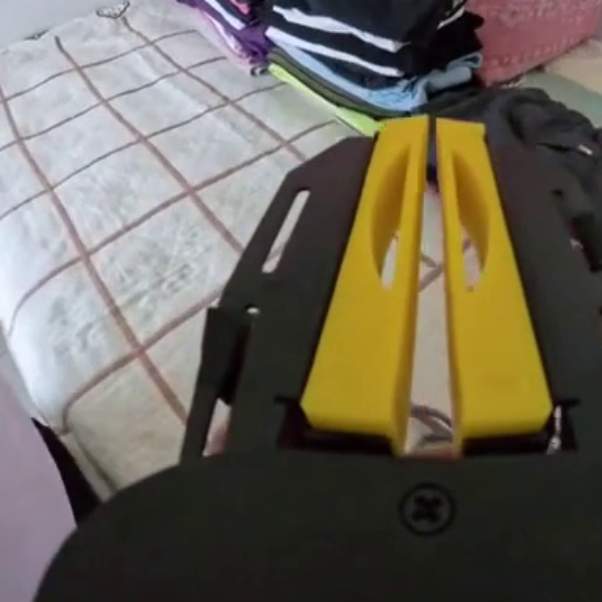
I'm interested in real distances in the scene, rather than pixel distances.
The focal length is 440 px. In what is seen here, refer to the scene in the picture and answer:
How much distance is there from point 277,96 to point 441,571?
107.1 centimetres

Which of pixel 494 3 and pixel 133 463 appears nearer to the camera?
pixel 133 463

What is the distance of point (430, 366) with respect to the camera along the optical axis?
614mm

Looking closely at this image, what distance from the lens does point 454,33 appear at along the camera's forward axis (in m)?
0.710

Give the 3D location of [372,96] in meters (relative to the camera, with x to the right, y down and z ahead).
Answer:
(0.129, -0.400, 0.788)

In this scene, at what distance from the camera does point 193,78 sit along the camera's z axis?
3.327ft

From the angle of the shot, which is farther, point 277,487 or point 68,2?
point 68,2

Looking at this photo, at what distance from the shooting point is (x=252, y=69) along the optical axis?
3.349 ft

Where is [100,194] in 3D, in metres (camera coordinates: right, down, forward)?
(-0.405, -0.184, 0.833)

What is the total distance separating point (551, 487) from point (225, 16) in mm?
1173

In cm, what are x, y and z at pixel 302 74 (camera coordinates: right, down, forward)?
(-1.7, -48.0, 86.6)

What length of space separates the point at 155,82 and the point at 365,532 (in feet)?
3.850

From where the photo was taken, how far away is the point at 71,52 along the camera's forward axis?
1.071 m

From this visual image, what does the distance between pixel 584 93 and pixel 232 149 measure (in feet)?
3.348

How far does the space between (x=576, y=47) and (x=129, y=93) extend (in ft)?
4.662

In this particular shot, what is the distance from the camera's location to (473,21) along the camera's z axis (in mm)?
715

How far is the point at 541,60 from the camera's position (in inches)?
40.01

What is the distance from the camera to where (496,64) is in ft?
3.071

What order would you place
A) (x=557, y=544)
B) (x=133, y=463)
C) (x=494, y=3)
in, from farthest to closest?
1. (x=494, y=3)
2. (x=133, y=463)
3. (x=557, y=544)

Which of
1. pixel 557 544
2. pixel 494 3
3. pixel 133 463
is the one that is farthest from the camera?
pixel 494 3

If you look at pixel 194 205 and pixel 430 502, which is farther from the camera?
pixel 194 205

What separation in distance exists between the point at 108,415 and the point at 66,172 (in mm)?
511

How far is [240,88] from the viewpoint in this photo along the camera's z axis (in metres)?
0.998
